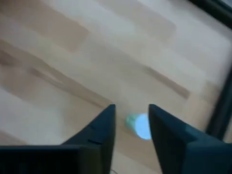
Question: Give the 3D distance separating the green bottle @ (x=139, y=126) and the spot at pixel (x=62, y=14). Give it in centimetres.
Answer: ~20.0 cm

Question: Give the 3D distance separating the spot at pixel (x=117, y=8) and the spot at pixel (x=185, y=53). Give it in centimetres.
Answer: ~13.4 cm

Question: Give the 3D distance separating the spot at pixel (x=160, y=116) and the spot at pixel (x=229, y=136). Give it in centimetres.
Answer: ~22.6 cm

Question: Give the 3D distance separating the spot at pixel (x=131, y=104) and the spot at pixel (x=86, y=73). Give it in centimetres.
Answer: ~8.3 cm

Question: quick q: the green bottle @ (x=139, y=126) farther from cam than the spot at pixel (x=117, y=8)?
Answer: no

Question: Roughly how much farther back than the spot at pixel (x=160, y=116) is the spot at pixel (x=229, y=136)? Give it in centimetres.
Answer: ~15.5 cm

Question: Tell me the distance between the camera and the spot at pixel (x=86, y=73). Give it in centimetres.
Answer: ~23.9 cm

